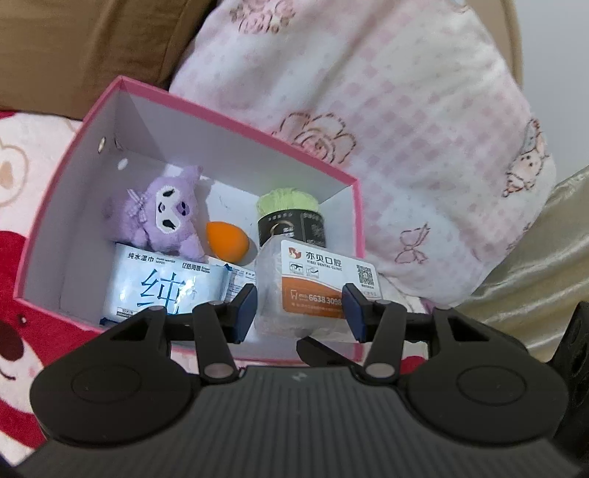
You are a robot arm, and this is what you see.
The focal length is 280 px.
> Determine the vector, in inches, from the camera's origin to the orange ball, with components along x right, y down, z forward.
(-2.8, 0.6, 11.0)
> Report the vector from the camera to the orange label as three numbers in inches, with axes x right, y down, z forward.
(0.1, 1.5, 5.8)
